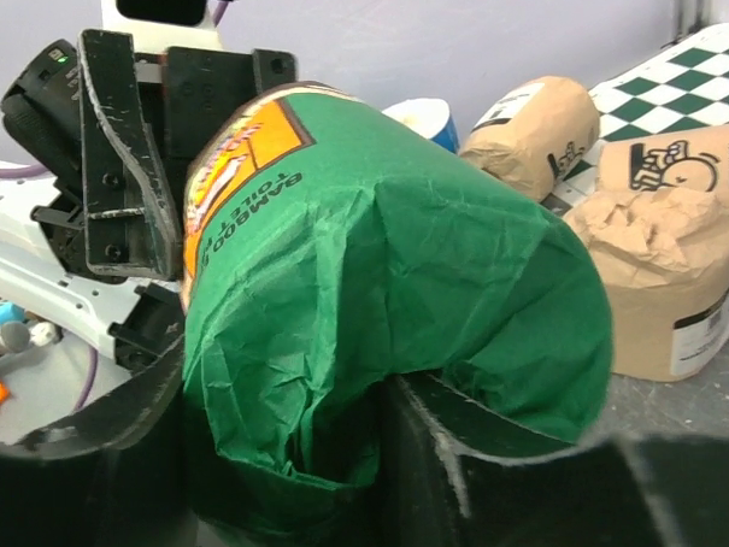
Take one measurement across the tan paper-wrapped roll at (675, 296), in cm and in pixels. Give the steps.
Actual span: about 13.6 cm
Opposite edges: (642, 193), (699, 370)
Span in pixels = sqrt((699 - 642)^2 + (370 - 193)^2) = 186 px
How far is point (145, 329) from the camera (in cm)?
47.1
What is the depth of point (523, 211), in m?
0.096
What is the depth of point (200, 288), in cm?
10.8
